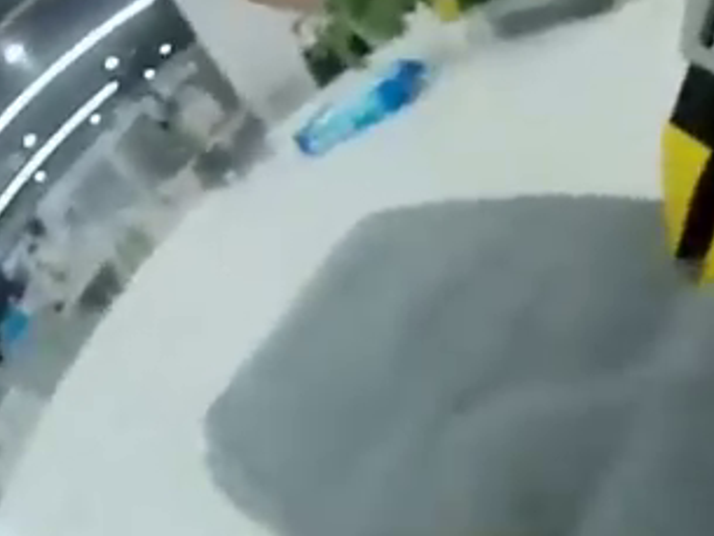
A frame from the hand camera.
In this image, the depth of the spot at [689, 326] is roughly 121 mm.
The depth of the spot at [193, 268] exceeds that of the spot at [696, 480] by 551 mm.
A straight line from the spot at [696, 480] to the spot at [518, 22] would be 613 mm long.
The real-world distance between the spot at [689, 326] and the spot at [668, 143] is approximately 60 mm.
